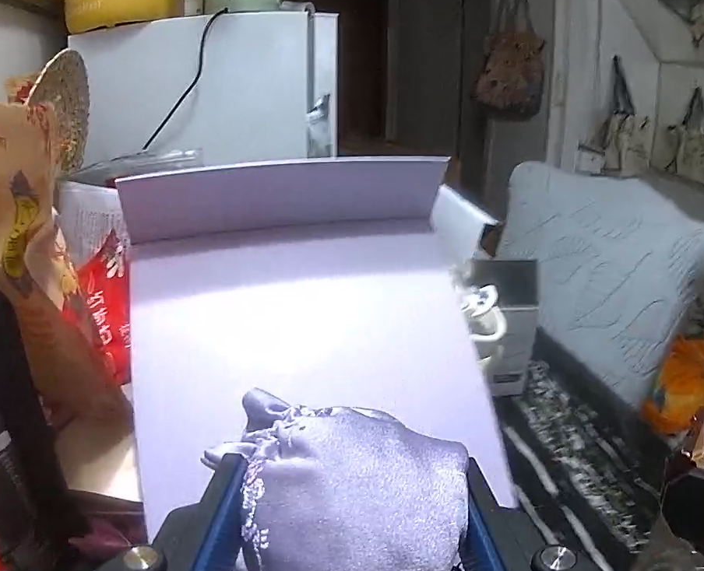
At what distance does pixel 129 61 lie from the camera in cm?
73.6

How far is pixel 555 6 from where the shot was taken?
1563 mm

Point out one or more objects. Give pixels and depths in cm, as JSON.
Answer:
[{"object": "lilac satin pouch", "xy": [354, 532], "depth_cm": 8.7}, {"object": "open lavender box", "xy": [300, 345], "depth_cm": 29.4}]

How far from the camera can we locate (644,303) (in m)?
0.58

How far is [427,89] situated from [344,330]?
3290 mm

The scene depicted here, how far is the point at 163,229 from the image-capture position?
1.008 ft

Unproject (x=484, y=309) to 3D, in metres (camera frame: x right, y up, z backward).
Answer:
(0.100, -0.017, -0.352)

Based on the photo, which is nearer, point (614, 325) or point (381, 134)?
point (614, 325)

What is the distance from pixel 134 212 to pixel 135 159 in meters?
0.18

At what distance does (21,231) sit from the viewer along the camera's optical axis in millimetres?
189

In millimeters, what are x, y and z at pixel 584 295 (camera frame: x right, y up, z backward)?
(362, -8, -685)

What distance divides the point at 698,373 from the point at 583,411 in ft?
3.83

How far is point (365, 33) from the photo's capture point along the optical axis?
3442 millimetres

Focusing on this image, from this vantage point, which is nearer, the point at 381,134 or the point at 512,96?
the point at 512,96

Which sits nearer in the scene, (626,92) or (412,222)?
(412,222)

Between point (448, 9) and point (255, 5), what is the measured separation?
257.2cm

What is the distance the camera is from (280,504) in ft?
0.30

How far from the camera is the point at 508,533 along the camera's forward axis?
3.21 inches
